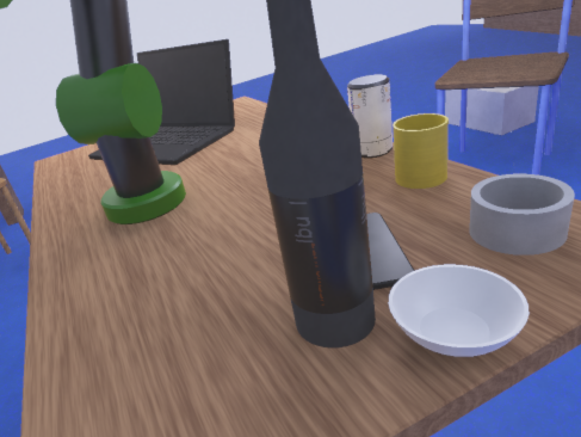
- camera range to the bowl at column 458, row 309: 40.8 cm.
- the laptop at column 190, row 98 camera range: 109.7 cm.
- line length the laptop at column 190, row 98 to the bowl at column 458, row 309: 88.4 cm.
- d(the bottle at column 314, row 171, the spot at column 334, row 320): 13.8 cm.
